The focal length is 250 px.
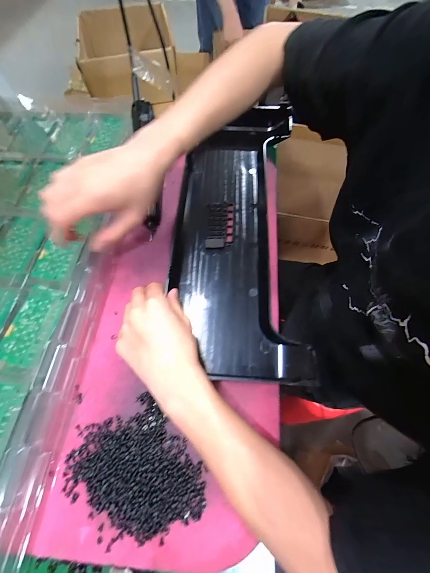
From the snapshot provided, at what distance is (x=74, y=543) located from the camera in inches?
9.80

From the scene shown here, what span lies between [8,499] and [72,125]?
552 mm

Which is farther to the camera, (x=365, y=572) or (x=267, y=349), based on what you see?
(x=267, y=349)

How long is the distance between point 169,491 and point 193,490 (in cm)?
2.5

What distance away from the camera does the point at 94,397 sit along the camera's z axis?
0.306m

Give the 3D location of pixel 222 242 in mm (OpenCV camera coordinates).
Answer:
(11, -69, 388)

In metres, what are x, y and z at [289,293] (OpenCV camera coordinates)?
(0.169, 0.016, 0.564)

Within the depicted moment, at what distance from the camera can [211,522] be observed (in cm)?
25.2

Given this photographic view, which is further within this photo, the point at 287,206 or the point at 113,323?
the point at 287,206

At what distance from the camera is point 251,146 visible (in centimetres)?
50.2

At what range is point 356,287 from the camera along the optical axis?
0.503m

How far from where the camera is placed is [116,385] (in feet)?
1.027

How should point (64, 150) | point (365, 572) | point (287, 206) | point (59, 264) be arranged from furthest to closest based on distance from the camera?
point (287, 206) > point (64, 150) > point (59, 264) > point (365, 572)

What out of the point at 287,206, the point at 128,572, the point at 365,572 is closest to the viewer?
the point at 365,572

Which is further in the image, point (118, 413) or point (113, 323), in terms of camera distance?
point (113, 323)

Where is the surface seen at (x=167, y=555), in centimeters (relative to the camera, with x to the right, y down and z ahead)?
(-4.6, 26.2, 24.3)

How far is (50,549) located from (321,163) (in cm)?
78.1

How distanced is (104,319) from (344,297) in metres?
0.447

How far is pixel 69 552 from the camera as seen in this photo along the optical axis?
0.247 metres

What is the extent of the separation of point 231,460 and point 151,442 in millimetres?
100

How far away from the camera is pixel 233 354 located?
0.321 meters

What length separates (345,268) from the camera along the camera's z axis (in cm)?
52.5

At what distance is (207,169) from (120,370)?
367 mm
